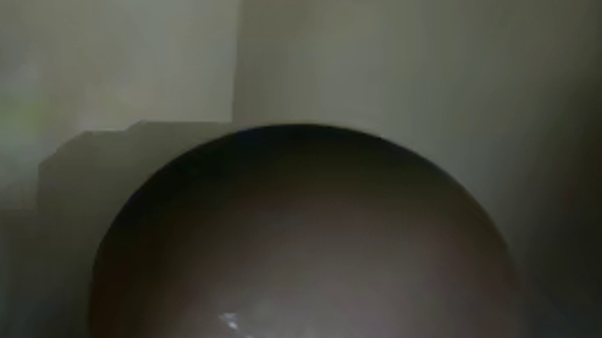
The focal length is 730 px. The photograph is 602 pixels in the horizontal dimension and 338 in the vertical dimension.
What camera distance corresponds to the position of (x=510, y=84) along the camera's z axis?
68 mm

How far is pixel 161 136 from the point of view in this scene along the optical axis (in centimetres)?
7.0

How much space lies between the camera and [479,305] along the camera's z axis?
7.3 centimetres

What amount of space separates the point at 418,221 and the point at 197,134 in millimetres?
23

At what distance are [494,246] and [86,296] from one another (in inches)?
1.64

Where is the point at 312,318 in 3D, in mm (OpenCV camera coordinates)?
(1, 16, 75)

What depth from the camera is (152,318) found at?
7.6 cm

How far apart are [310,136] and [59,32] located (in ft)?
0.080

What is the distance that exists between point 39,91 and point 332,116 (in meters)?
0.027

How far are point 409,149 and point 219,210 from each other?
19 millimetres

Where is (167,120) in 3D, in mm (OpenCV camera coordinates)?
(-12, -4, 70)

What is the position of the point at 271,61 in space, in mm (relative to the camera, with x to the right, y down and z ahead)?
(-3, -9, 68)

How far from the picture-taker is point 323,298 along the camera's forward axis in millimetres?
74

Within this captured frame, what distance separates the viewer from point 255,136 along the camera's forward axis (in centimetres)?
7.0

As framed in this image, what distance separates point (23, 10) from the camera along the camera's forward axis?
0.068 metres

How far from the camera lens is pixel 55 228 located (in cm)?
7.3

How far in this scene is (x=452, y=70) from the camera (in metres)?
0.067
